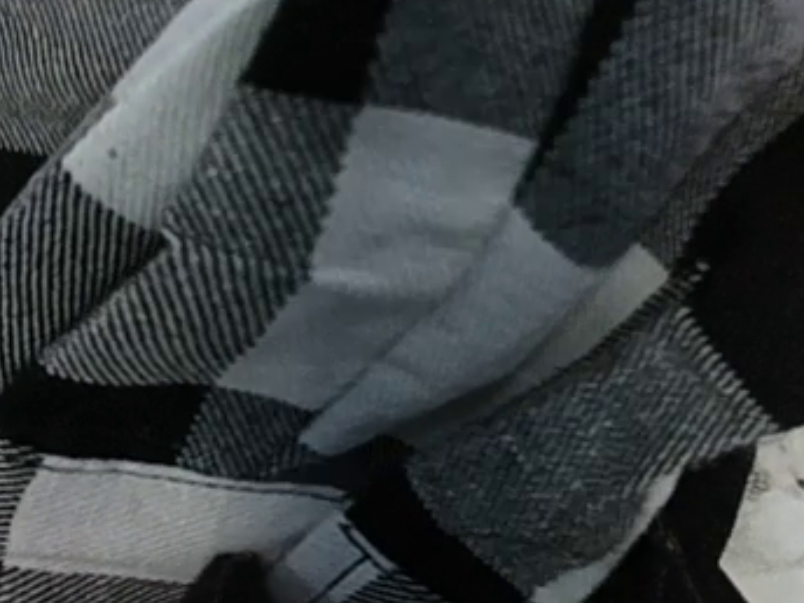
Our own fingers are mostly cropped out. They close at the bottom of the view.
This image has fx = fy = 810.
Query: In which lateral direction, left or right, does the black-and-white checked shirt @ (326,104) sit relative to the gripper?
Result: Left.
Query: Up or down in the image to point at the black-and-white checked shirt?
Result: Up.
